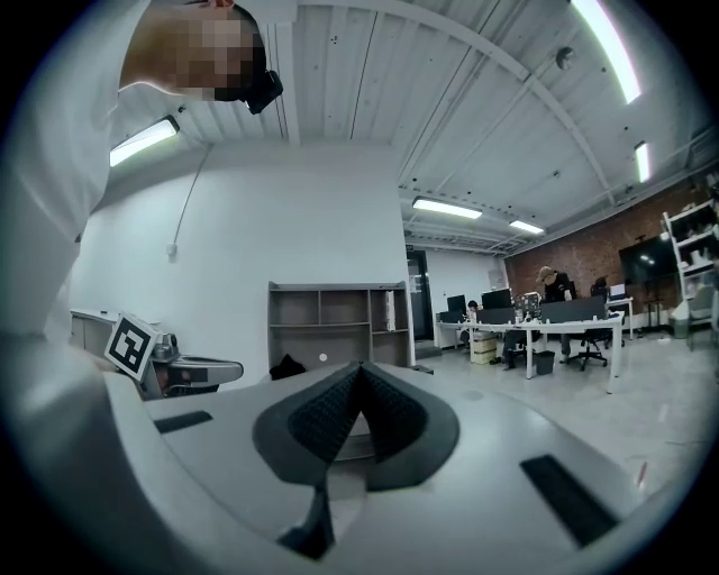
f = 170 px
Query: How far does point (438, 261) sit from point (464, 244) (cm)?
Result: 91 cm.
Query: camera to point (244, 204) distance pls
Give it in cm.
Result: 121 cm.
Query: Depth of point (438, 261) from the viewer (cm)?
Result: 452 cm.
Query: Please give distance of point (362, 270) from point (469, 191). Give it in cm.
Result: 254 cm.
Query: Measure the straight-line distance from point (307, 131) to point (242, 293). Give it in cm.
Result: 174 cm.
